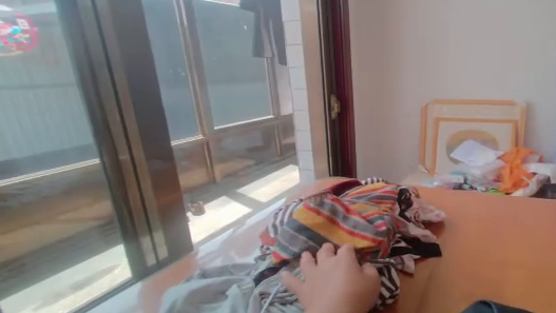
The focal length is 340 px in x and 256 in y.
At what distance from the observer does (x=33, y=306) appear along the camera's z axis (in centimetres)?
220.0

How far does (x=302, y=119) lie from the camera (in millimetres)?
1685

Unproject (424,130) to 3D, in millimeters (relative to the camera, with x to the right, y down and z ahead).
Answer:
(700, -159, 1532)

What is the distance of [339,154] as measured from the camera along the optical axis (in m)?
1.58

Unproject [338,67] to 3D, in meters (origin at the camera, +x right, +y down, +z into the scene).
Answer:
(0.250, -0.509, 1.405)

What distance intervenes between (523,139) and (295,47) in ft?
3.89

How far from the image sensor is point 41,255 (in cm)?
261.7

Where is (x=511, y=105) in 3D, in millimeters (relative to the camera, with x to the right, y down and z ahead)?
(1053, -299, 1300)

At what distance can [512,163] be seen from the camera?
116.2cm

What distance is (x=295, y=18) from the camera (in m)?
1.42

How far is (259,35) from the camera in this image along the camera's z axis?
243.3cm

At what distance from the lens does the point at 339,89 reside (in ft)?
4.71

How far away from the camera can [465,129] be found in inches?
55.27

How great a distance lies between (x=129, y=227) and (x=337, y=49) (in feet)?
3.47

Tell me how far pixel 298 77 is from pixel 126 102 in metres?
0.90

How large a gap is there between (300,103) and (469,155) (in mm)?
867
